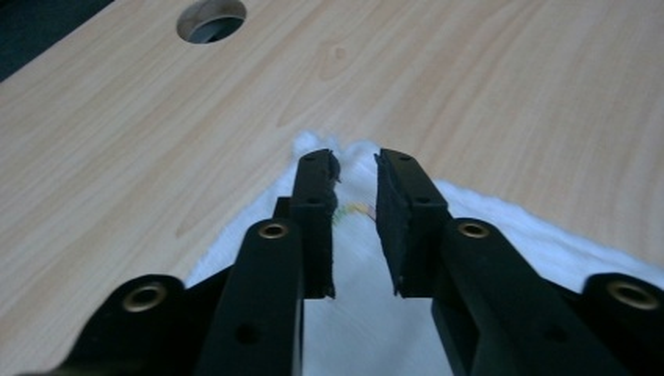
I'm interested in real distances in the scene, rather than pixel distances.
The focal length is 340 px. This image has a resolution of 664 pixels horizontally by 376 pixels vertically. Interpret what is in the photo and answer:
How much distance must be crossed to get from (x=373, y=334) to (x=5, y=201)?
201 millimetres

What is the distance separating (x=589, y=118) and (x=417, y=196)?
0.144 meters

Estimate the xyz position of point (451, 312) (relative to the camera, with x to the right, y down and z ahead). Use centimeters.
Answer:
(2.7, 2.8, 7.7)

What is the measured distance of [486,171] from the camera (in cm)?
16.2

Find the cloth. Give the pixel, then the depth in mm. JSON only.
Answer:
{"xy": [516, 215], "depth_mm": 150}

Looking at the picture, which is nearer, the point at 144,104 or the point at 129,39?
the point at 144,104

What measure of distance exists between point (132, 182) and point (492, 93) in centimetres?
19.7

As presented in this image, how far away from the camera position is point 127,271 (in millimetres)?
154

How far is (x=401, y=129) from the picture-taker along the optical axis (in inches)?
6.96

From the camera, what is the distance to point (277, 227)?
0.077m

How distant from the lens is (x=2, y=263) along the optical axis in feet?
0.532

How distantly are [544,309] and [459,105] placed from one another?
14.5 cm

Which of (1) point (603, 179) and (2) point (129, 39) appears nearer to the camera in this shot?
(1) point (603, 179)

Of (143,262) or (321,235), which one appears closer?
(321,235)

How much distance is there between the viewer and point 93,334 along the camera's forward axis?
54mm

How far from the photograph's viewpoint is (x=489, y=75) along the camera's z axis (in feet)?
0.616

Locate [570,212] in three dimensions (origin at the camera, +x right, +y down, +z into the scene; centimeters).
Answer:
(10.5, 1.1, 14.9)

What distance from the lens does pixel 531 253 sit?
141mm
